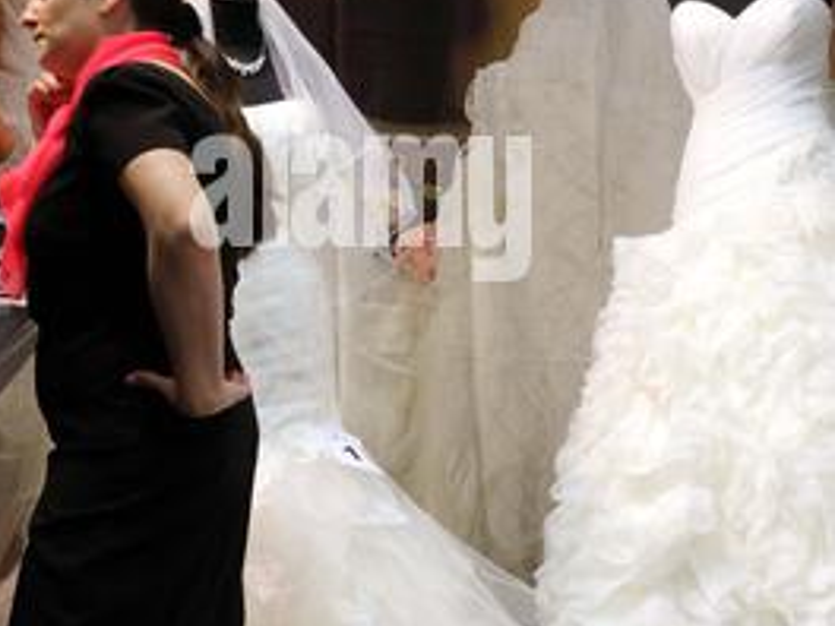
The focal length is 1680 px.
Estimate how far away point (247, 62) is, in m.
2.838
